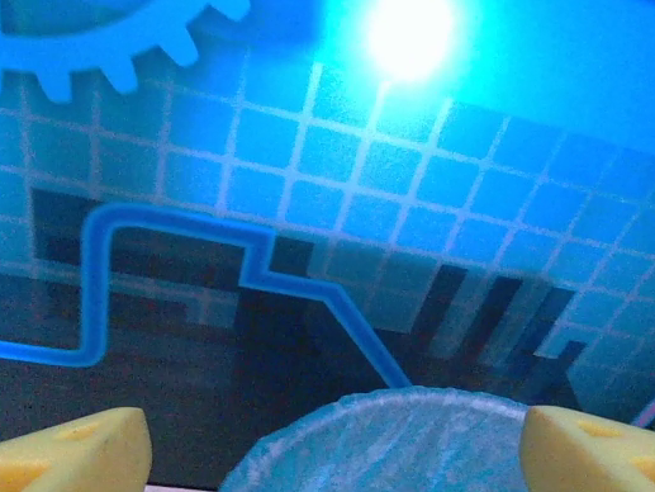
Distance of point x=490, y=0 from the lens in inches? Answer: 9.8 inches.
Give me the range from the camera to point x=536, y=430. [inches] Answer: 3.4 inches.
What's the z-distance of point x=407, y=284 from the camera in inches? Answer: 13.6 inches.
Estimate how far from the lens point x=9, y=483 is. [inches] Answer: 2.8 inches.
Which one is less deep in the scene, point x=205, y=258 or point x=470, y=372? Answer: Point x=205, y=258.
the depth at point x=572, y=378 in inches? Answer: 16.1 inches.
